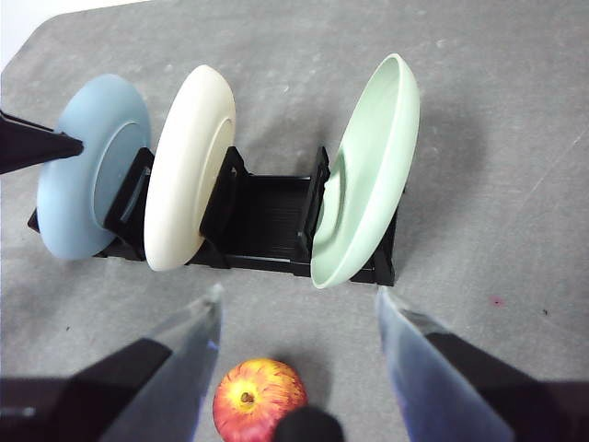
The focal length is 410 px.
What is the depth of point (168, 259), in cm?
36.1
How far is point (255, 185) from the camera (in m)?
0.490
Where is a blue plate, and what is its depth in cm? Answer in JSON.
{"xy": [105, 115], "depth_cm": 38.4}
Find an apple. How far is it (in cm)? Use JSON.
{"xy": [260, 390], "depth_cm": 31.4}
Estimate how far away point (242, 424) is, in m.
0.307
